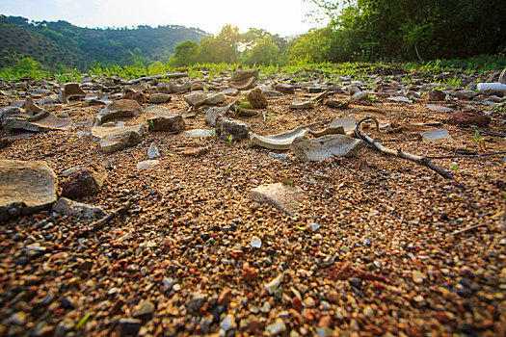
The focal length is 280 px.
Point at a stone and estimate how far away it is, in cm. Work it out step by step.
Pixel: (325, 147)
Edges: (291, 149), (363, 144)
Size in pixels = sqrt((363 - 291)^2 + (149 - 144)^2) = 72 px
Real size ≈ 8.9 cm
Depth = focal length * real size / size in pixels = 280 * 8.9 / 72 = 34.6 cm
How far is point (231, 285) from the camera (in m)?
0.191
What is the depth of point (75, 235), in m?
0.213
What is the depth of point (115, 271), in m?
0.195
